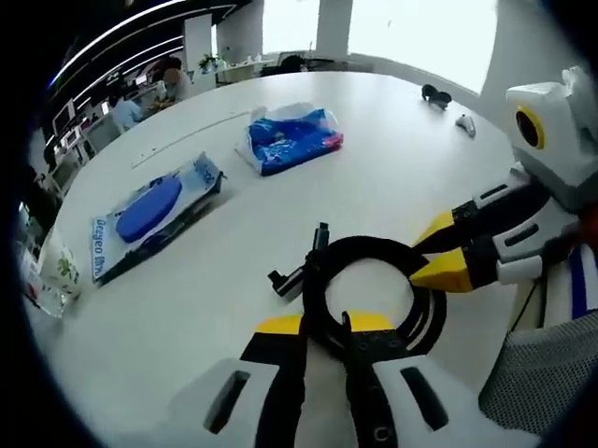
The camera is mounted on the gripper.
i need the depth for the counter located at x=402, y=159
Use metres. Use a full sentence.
In this image, the depth of the counter located at x=402, y=159 is roughly 0.263 metres.
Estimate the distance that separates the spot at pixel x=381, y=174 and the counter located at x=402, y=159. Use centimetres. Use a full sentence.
In the real scene, the spot at pixel x=381, y=174 and the counter located at x=402, y=159 are separated by 6.4 centimetres, point to point.
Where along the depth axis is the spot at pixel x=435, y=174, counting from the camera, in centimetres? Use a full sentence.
Relative to the camera, the spot at pixel x=435, y=174 sits at a depth of 24.9 centimetres.
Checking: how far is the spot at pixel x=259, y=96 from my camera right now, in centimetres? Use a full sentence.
The estimated depth of the spot at pixel x=259, y=96 from the camera is 47.1 centimetres.
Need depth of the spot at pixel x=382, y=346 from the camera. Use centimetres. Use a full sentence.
The camera sees the spot at pixel x=382, y=346 at a depth of 7.2 centimetres.
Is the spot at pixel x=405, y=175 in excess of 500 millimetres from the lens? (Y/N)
N
